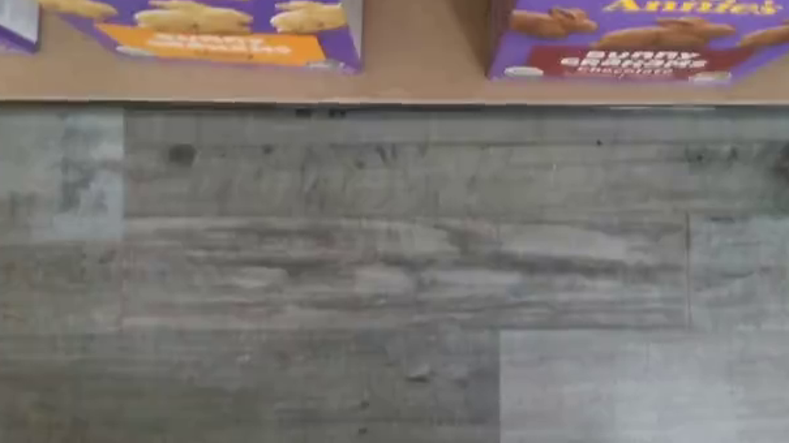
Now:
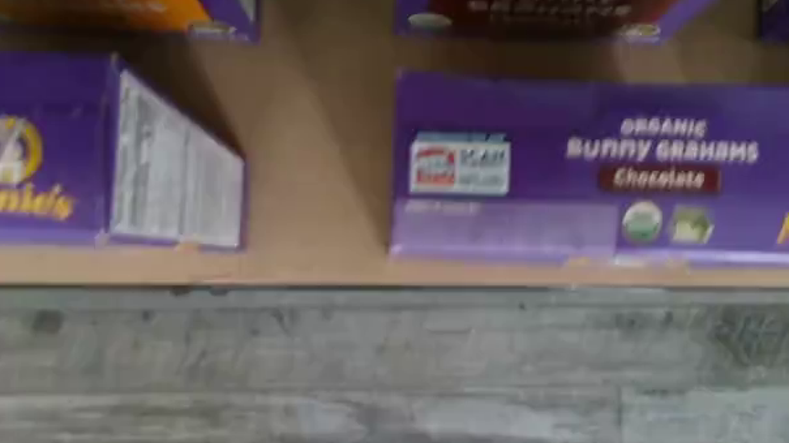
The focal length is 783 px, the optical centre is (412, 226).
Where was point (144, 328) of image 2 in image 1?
[265, 161]
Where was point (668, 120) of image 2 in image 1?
out of view
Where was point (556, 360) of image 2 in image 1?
[629, 191]
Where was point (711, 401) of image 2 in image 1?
[772, 228]
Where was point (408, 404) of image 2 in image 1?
[496, 229]
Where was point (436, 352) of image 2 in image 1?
[521, 184]
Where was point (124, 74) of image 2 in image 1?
out of view
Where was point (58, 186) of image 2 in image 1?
out of view
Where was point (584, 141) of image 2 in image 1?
out of view
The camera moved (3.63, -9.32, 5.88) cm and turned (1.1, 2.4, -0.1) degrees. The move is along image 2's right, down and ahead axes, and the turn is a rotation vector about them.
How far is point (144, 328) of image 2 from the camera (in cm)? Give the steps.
Match in image 1: (265, 161)
Lens distortion: small
Without the rotation = (265, 161) rotated by (-1.1, -2.4, 0.1) degrees = (231, 175)
Shift in y = 175 - 328 = -153 px
Pixels from centre = 175 - 226 = -51 px
Depth = (focal length * move down - pixels from centre * move ahead) / shift = (783 * (-9.32) - (-51) * 5.88) / (-153) = (-7297.56 - (-299.88)) / (-153) = -6997.68 / (-153) = 45.7 cm
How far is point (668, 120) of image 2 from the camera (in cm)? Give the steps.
Match in image 1: out of view, so can't triangulate
Depth by eye ≈ 20.2 cm
